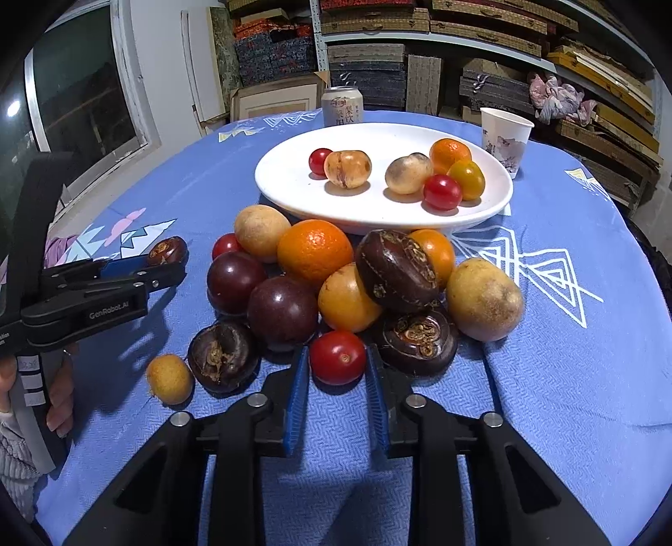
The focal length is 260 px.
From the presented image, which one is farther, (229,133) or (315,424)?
(229,133)

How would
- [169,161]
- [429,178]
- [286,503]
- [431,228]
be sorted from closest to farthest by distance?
[286,503] → [431,228] → [429,178] → [169,161]

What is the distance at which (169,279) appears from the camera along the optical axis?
0.16 metres

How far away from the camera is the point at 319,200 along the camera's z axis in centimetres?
22.5

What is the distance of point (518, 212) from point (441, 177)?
0.336ft

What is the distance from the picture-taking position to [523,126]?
0.649ft

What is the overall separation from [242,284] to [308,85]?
4.444 ft

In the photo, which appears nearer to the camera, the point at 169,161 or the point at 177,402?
the point at 177,402

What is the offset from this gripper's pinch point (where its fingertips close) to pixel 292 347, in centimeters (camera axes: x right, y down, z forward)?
(-2.3, -0.7, -0.7)

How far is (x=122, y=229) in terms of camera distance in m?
0.27

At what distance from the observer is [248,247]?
0.15m

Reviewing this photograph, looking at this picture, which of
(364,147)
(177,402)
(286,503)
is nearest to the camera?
(286,503)

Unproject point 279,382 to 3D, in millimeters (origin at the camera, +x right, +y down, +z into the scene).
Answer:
(-21, 35, 88)

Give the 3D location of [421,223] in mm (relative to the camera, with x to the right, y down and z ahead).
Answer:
(50, -38, 147)

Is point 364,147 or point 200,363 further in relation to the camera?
point 364,147

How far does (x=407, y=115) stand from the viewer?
435 mm

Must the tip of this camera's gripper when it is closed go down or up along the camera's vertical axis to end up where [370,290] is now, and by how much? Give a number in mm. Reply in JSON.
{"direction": "up", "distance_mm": 35}

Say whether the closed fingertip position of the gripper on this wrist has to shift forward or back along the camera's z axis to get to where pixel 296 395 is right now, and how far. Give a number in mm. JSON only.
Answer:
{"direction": "back", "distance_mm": 45}

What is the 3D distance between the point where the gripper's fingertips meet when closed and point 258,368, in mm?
46

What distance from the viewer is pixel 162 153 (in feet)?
3.33

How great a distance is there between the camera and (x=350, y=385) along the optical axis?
123mm

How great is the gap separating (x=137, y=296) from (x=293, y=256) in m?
0.10

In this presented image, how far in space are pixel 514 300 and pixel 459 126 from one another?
45.8 centimetres

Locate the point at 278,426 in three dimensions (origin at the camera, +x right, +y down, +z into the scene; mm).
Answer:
(-17, 41, 66)

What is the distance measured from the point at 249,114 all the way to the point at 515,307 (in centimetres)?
161.8

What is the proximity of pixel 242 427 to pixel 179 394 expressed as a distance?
7.8 cm

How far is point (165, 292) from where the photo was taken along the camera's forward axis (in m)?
0.18
